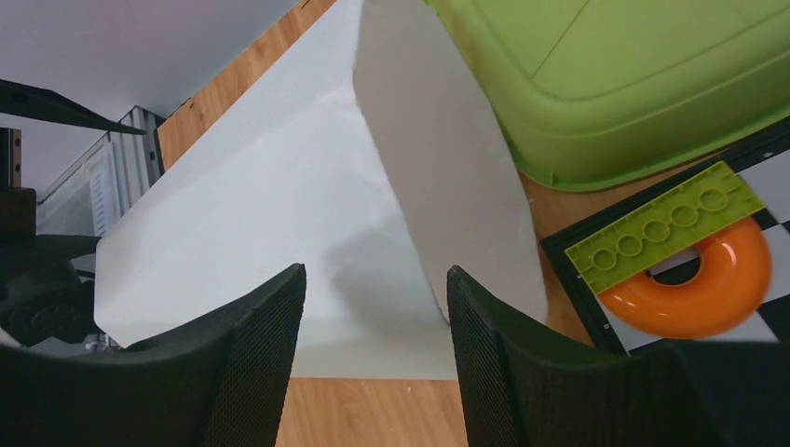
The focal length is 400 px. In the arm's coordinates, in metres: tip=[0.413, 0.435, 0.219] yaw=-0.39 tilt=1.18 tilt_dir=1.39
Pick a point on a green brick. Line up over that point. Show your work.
Green brick: pixel (712, 200)
Where the gripper would land: (385, 276)
Gap right in the image ≈ 0.138 m
Gap up in the image ≈ 0.049 m
Image right, in the arm's axes = (cos(yaw), sin(yaw)) = (cos(-0.39), sin(-0.39)) = (0.925, -0.380)
Image up, in the arm's axes = (-sin(yaw), cos(yaw)) = (0.380, 0.925)
Move = gap right × image right + gap up × image up = 0.138 × (0.925, -0.380) + 0.049 × (0.380, 0.925) = (0.146, -0.007) m
Target = tip + move = (0.413, 0.435) + (0.146, -0.007) = (0.559, 0.428) m
Distance to move = √(0.146² + (-0.007)²) = 0.146 m
Lined up to begin with (within 0.02 m)? 0.146 ≥ 0.02, so no
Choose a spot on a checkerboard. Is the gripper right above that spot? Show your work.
Checkerboard: pixel (758, 157)
Where the gripper would land: (385, 276)
Gap right in the image ≈ 0.171 m
Gap up in the image ≈ 0.080 m
Image right, in the arm's axes = (cos(yaw), sin(yaw)) = (cos(-0.39), sin(-0.39)) = (0.925, -0.380)
Image up, in the arm's axes = (-sin(yaw), cos(yaw)) = (0.380, 0.925)
Move = gap right × image right + gap up × image up = 0.171 × (0.925, -0.380) + 0.080 × (0.380, 0.925) = (0.189, 0.009) m
Target = tip + move = (0.413, 0.435) + (0.189, 0.009) = (0.602, 0.444) m
Distance to move = √(0.189² + 0.009²) = 0.189 m
Lined up (within 0.02 m)? 0.189 ≥ 0.02, so no
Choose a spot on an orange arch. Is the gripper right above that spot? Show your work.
Orange arch: pixel (695, 309)
Where the gripper would land: (385, 276)
Gap right in the image ≈ 0.125 m
Gap up in the image ≈ -0.009 m
Image right, in the arm's axes = (cos(yaw), sin(yaw)) = (cos(-0.39), sin(-0.39)) = (0.925, -0.380)
Image up, in the arm's axes = (-sin(yaw), cos(yaw)) = (0.380, 0.925)
Move = gap right × image right + gap up × image up = 0.125 × (0.925, -0.380) + (-0.009) × (0.380, 0.925) = (0.112, -0.056) m
Target = tip + move = (0.413, 0.435) + (0.112, -0.056) = (0.525, 0.379) m
Distance to move = √(0.112² + (-0.056)²) = 0.125 m
Lined up (within 0.02 m)? 0.125 ≥ 0.02, so no
